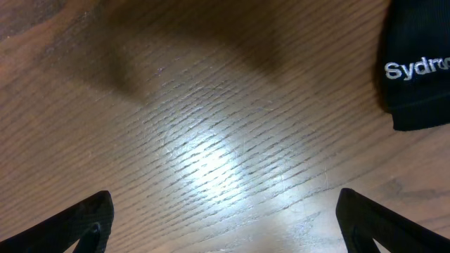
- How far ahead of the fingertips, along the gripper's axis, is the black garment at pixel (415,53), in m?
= 0.051
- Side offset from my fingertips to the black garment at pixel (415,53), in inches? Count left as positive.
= -3.9
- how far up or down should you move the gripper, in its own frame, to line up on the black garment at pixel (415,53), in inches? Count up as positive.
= 2.2
